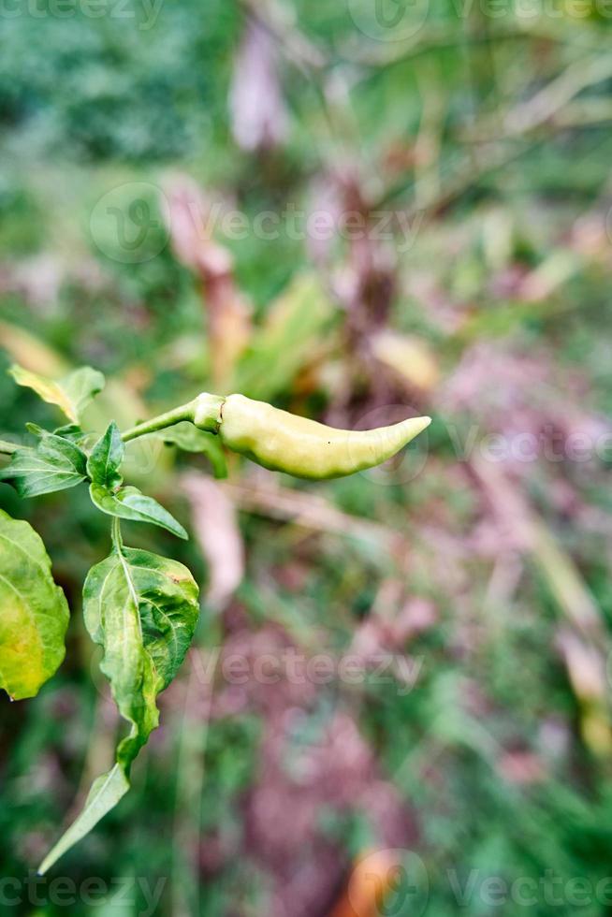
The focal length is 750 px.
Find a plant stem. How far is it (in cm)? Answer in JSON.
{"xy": [184, 412], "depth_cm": 16.1}
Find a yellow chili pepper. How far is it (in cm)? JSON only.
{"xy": [299, 438], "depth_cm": 16.0}
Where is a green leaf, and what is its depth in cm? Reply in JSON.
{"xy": [134, 659], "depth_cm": 14.8}
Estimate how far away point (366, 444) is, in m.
0.16
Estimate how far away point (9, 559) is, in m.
0.15
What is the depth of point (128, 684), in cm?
14.5
